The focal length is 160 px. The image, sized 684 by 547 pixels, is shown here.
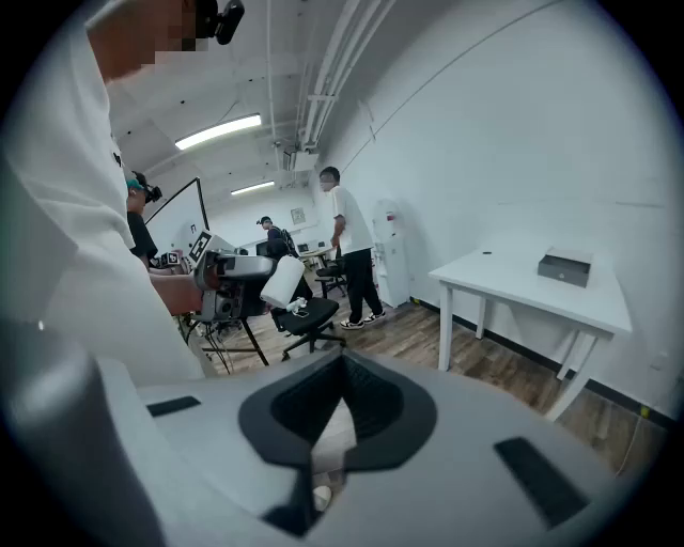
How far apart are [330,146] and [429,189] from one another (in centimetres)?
213.2

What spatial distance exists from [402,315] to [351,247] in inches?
36.38

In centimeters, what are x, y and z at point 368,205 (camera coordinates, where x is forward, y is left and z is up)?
(207.2, -33.9, 92.4)

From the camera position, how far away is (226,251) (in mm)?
231

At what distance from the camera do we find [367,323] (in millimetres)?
1695

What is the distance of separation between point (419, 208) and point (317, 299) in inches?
49.51

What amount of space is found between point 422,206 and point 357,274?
0.844m

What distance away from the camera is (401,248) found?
1686 mm

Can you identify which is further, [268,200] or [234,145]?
[268,200]

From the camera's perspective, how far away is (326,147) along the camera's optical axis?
252.8cm

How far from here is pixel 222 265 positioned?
21.3 cm

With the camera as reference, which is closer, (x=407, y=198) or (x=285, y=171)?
(x=407, y=198)

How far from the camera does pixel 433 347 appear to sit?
1.150m

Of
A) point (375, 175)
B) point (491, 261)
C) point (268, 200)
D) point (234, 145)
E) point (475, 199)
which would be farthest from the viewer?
point (268, 200)

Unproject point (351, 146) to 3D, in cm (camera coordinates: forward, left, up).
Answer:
(186.3, -11.0, 172.5)

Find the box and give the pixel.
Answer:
(563, 267)

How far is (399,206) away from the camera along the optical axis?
154.7cm

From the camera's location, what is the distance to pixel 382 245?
164.6 centimetres
